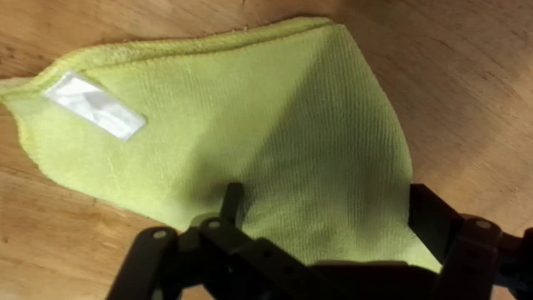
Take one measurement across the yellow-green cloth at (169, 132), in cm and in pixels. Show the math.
True size ≈ 19.0 cm
Endpoints: (18, 125), (406, 144)
Size in the image = √((406 − 18)² + (144 − 125)²) = 388 px
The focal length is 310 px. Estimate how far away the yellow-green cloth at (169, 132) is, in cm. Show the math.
Distance from the camera = focal length × true size ÷ size in the image = 310 × 19.0 ÷ 388 = 15.2 cm
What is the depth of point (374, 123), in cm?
14.4
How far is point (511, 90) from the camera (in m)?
0.163
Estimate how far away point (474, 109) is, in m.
0.167
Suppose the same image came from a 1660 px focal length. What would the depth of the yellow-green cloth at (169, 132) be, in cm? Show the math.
Distance from the camera = focal length × true size ÷ size in the image = 1660 × 19.0 ÷ 388 = 81.3 cm
